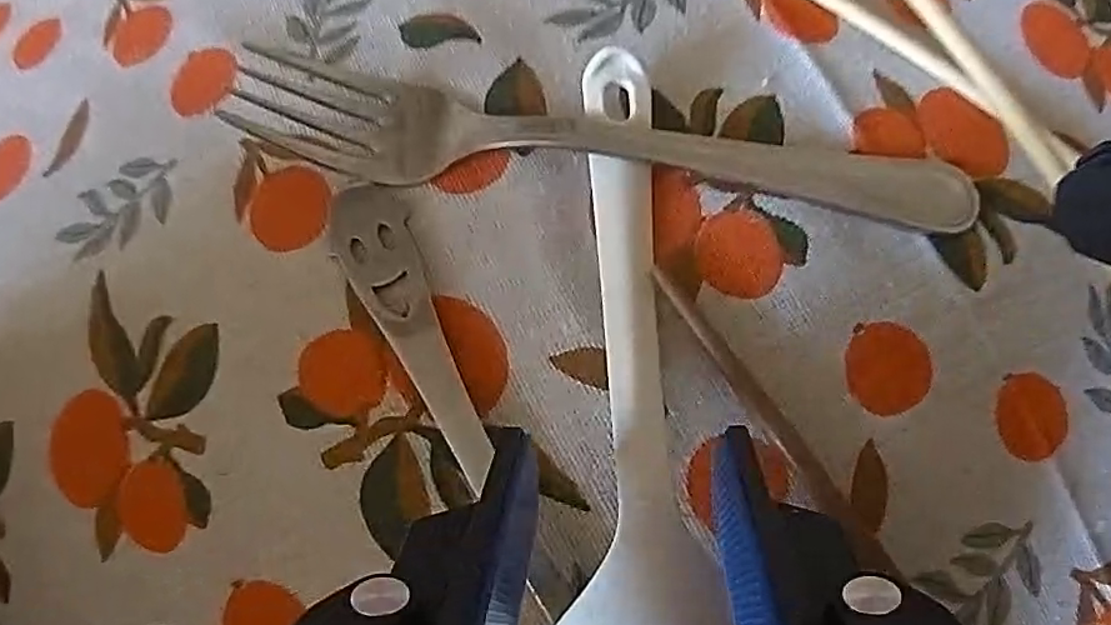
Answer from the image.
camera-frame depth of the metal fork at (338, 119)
17.5 cm

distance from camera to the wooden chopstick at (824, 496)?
14.8 cm

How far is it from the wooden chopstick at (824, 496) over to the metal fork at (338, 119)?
14.0 cm

